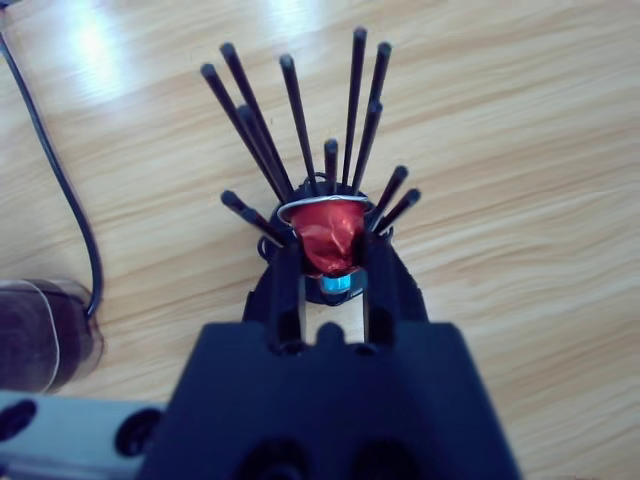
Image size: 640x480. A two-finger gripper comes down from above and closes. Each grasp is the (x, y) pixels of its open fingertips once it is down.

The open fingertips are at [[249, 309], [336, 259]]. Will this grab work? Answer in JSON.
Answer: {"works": false, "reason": "misses"}

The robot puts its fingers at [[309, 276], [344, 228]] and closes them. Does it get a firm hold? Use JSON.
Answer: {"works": false, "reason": "misses"}

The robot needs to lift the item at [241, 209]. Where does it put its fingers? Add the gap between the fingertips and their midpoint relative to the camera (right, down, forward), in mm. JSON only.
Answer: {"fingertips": [[242, 247], [279, 201]], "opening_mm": 28, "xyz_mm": [-32, -14, 143]}

